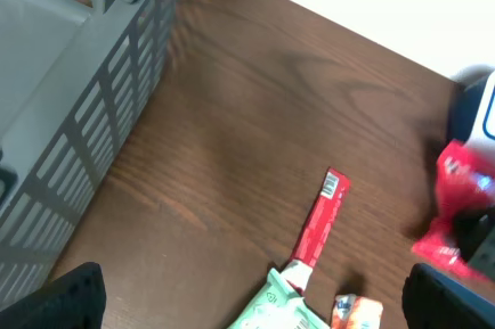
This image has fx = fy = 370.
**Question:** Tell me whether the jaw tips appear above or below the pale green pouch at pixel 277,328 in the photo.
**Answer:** above

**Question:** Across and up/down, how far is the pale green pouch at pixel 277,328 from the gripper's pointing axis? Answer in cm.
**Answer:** right 2.7 centimeters and down 24.7 centimeters

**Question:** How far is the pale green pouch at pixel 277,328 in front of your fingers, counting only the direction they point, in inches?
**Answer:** 7.2 inches

